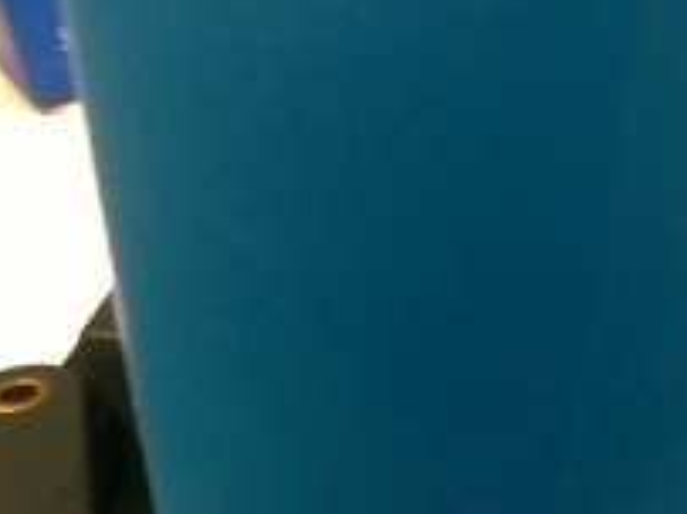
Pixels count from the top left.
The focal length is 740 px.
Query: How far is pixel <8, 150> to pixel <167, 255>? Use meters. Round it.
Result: Around 0.32 meters.
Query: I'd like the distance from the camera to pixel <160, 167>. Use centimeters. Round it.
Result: Around 4 centimeters.
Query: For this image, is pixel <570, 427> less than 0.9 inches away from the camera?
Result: No.
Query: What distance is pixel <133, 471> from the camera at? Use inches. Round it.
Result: Around 3 inches.
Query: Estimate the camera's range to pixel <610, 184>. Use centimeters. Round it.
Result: Around 4 centimeters.
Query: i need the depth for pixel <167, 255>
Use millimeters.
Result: Around 47 millimeters.
